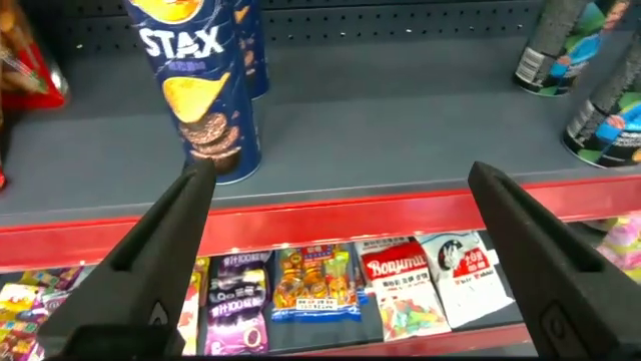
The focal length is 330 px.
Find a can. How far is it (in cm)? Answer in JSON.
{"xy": [185, 28], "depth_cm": 19.3}
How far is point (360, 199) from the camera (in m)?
0.28
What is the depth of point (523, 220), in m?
0.10
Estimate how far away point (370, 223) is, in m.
0.28
